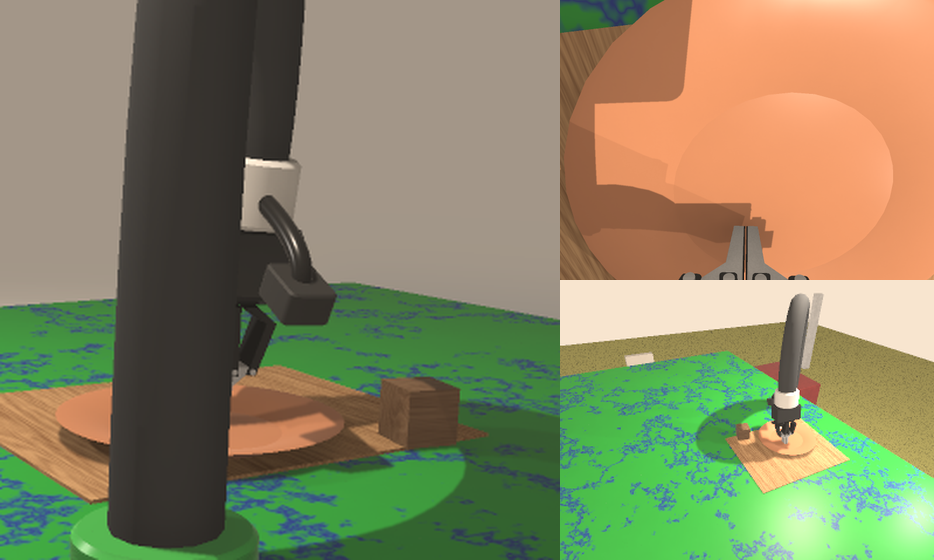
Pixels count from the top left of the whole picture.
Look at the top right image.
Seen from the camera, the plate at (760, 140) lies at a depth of 10.2 centimeters.
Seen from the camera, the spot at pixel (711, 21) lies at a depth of 7.4 centimeters.
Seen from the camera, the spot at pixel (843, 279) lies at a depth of 13.6 centimeters.
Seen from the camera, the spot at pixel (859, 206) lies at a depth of 12.0 centimeters.
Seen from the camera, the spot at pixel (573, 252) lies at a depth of 13.1 centimeters.
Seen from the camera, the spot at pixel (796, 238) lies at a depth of 12.8 centimeters.
